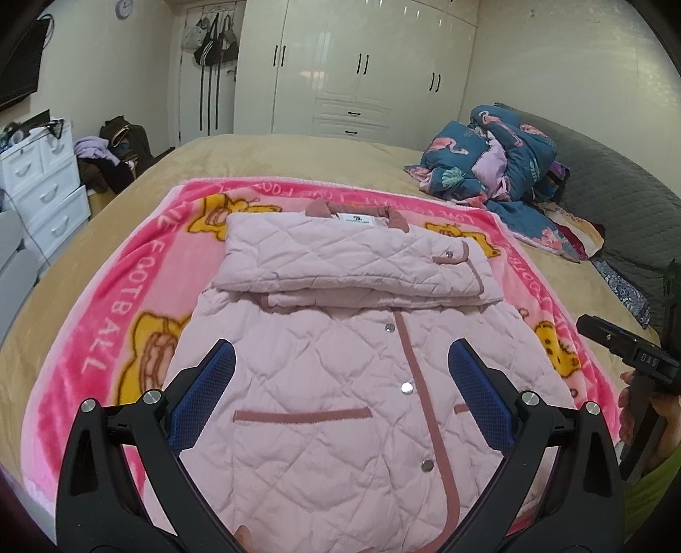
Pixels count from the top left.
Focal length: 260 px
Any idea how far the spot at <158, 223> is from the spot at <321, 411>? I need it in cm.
51

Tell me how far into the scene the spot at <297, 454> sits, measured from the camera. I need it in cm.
20

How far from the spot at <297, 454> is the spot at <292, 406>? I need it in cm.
6

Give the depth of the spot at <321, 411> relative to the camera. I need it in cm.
24

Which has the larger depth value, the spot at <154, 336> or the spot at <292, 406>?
spot at <154, 336>

